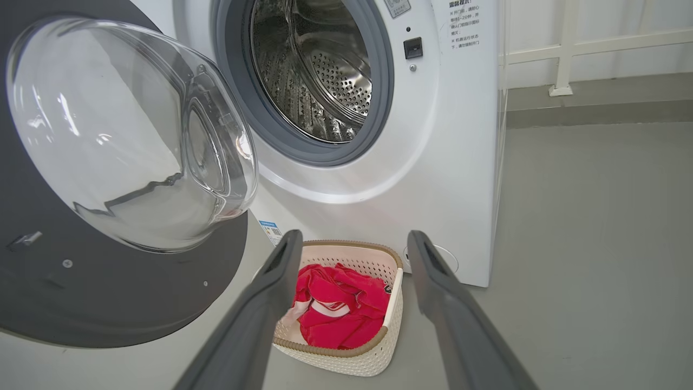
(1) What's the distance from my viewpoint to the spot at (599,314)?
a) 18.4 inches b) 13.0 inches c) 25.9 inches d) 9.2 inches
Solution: a
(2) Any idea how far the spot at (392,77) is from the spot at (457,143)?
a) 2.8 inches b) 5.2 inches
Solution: b
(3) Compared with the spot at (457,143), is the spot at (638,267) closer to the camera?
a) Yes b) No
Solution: b
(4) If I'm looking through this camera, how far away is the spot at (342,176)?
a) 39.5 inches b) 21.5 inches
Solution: b
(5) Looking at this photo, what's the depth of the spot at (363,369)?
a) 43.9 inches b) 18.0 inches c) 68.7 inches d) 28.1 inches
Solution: b
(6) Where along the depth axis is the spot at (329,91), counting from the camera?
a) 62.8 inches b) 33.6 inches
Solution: b
